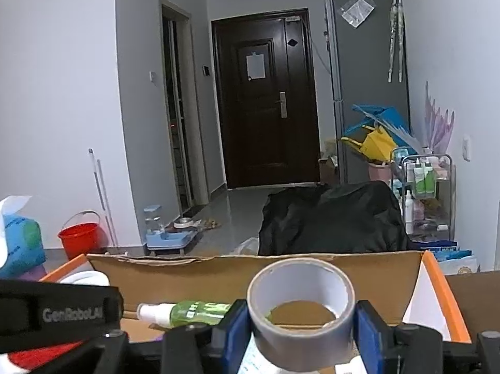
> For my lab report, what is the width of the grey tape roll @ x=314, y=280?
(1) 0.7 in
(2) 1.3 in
2
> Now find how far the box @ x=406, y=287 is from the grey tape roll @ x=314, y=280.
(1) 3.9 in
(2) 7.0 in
2
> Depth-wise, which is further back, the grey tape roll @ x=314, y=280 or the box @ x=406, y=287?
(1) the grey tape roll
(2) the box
2
